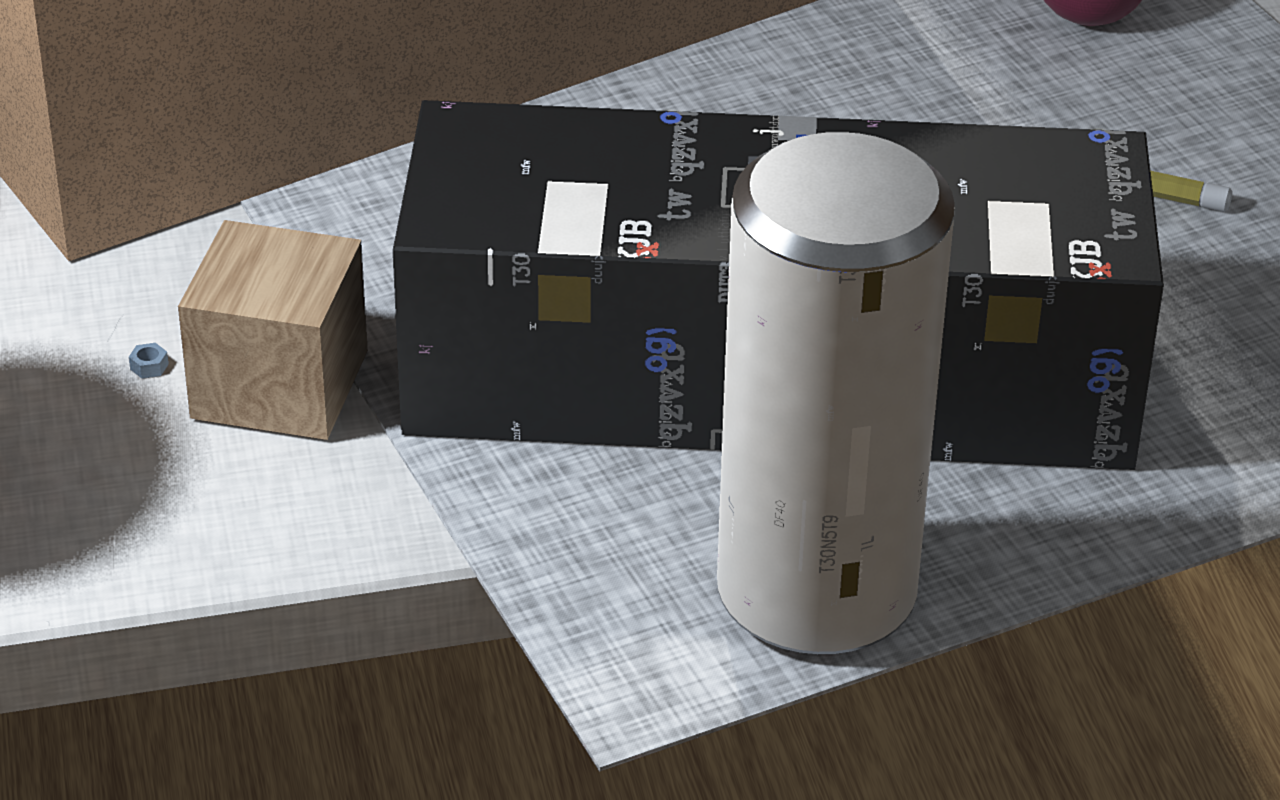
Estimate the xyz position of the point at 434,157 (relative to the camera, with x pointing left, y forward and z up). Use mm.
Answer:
(57, 855, 67)

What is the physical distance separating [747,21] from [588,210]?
21.0 cm

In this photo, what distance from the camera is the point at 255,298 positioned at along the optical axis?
0.85 m

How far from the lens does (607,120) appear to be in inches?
34.23

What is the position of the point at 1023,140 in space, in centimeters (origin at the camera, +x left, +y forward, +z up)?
(-10.8, 86.5, 7.3)

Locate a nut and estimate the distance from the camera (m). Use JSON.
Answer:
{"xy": [148, 360], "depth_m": 0.893}

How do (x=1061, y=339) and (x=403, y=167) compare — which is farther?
(x=403, y=167)

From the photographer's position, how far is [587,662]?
2.622 ft

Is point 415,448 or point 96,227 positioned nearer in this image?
point 415,448

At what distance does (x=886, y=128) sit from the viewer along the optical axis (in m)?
0.87

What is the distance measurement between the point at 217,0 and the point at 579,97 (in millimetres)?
141

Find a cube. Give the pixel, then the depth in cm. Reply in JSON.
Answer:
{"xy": [274, 329], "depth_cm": 84.3}

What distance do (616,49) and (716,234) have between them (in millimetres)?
187

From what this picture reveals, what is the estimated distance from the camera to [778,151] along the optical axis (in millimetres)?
744

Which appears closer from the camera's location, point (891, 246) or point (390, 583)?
point (891, 246)

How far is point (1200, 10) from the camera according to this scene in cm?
103.8

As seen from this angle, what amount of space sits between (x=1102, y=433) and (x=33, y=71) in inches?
12.68

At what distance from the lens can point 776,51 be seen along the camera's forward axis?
1.02 m

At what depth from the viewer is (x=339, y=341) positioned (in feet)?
2.83
